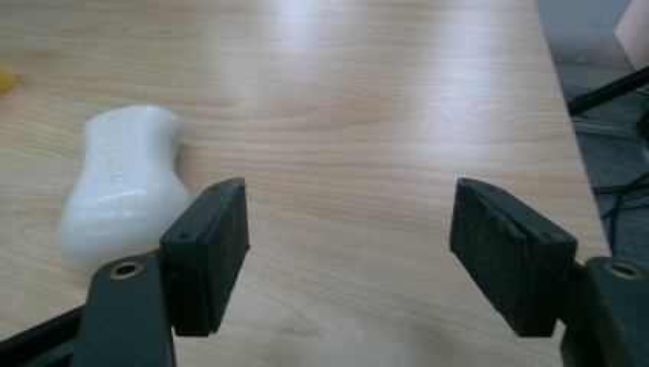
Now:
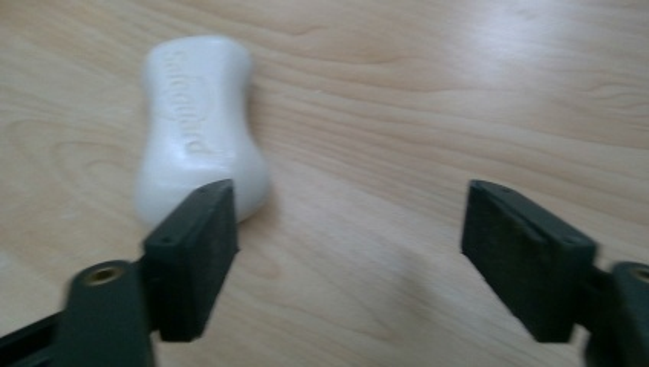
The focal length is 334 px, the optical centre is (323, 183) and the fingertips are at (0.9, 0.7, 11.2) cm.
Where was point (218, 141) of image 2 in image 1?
[140, 173]
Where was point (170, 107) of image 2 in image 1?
[100, 154]
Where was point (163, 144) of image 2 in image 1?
[89, 182]
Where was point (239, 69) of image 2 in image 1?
[165, 124]
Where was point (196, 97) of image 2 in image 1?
[124, 144]
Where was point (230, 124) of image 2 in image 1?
[153, 161]
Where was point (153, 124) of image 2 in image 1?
[83, 169]
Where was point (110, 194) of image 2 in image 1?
[42, 251]
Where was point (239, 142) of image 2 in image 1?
[161, 174]
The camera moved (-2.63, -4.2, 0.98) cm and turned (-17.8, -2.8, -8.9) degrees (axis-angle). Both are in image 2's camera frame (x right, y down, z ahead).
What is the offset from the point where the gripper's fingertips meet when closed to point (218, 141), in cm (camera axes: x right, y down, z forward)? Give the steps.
Match in image 1: (140, 173)
Lens distortion: small
With the camera's turn undone = (140, 173) rotated by (17.8, 2.8, 8.9) degrees = (160, 37)
Disparity in y = 37 - 141 = -104 px
Pixels from centre = 37 - 183 = -146 px
Depth = (focal length * move down - pixels from centre * move ahead) / disparity = (334 * (-4.2) - (-146) * 0.98) / (-104) = (-1402.8 - (-143.08)) / (-104) = -1259.72 / (-104) = 12.1 cm
Right of the camera = (x - centre x) * depth / focal length = (218 - 323) * 12.1 / 334 = -3.8 cm
Down from the camera = (y - centre y) * depth / focal length = (141 - 183) * 12.1 / 334 = -1.5 cm
Offset = (right, down, depth) - fingertips = (-3.8, -1.5, 12.1) - (0.9, 0.7, 11.2) = (-4.7, -2.2, 0.9) cm
Between the fingers? no
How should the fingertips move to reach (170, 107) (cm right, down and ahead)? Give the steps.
Match in image 1: (100, 154)
Lens distortion: small
With the camera's turn undone = (100, 154) rotated by (17.8, 2.8, 8.9) degrees = (119, 9)
Disparity in y = 9 - 107 = -98 px
Pixels from centre = 9 - 183 = -174 px
Depth = (focal length * move down - pixels from centre * move ahead) / disparity = (334 * (-4.2) - (-174) * 0.98) / (-98) = (-1402.8 - (-170.52)) / (-98) = -1232.28 / (-98) = 12.6 cm
Right of the camera = (x - centre x) * depth / focal length = (170 - 323) * 12.6 / 334 = -5.8 cm
Down from the camera = (y - centre y) * depth / focal length = (107 - 183) * 12.6 / 334 = -2.9 cm
Offset = (right, down, depth) - fingertips = (-5.8, -2.9, 12.6) - (0.9, 0.7, 11.2) = (-6.7, -3.6, 1.4) cm
Between the fingers? no
